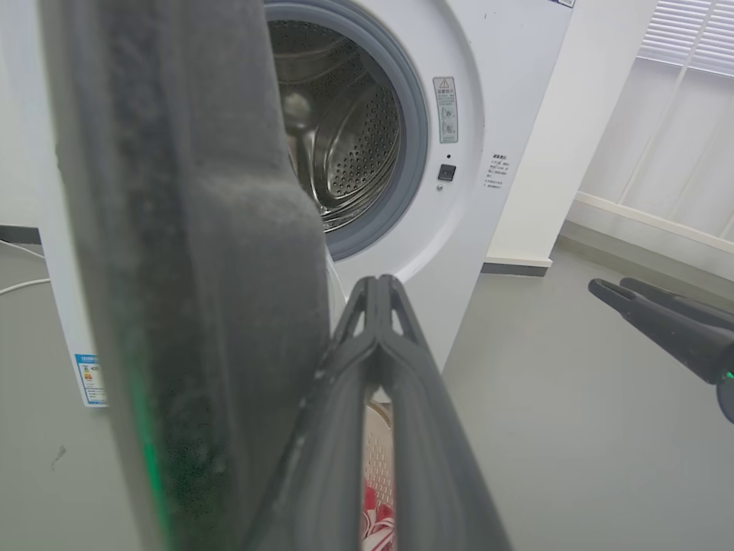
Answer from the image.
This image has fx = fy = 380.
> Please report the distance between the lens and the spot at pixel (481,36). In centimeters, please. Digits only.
42.1
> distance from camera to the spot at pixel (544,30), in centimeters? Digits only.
42.6
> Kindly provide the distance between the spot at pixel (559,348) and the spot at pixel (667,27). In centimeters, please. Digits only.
141.1
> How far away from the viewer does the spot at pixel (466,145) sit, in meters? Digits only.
0.503
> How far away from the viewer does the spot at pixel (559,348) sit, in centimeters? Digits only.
103.2
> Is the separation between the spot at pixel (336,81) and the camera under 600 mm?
nope
